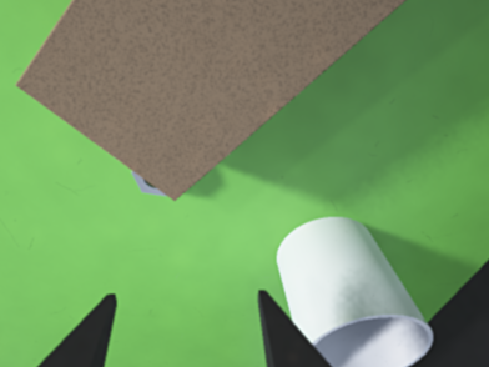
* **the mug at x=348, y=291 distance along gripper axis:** 5.4 centimeters.
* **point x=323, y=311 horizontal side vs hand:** Right.
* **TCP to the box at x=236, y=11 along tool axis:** 6.2 centimeters.
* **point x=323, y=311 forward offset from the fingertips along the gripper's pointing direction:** 4.7 centimeters.
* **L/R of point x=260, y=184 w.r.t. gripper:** Right.
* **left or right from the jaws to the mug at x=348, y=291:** Right.
